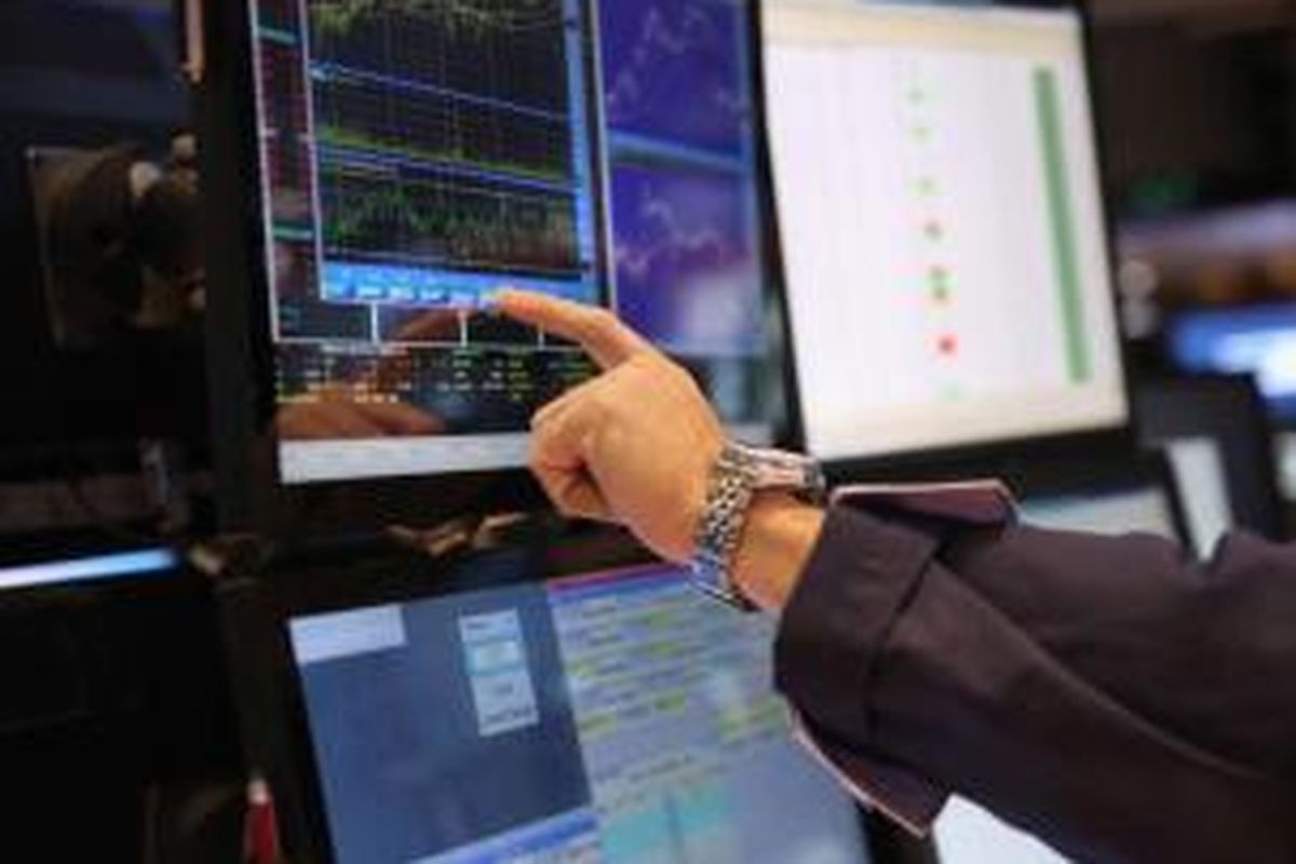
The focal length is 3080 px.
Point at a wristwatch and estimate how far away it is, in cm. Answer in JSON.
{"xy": [737, 505], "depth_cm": 126.0}
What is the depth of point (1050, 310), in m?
1.801
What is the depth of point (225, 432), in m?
1.220
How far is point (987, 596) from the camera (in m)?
1.207
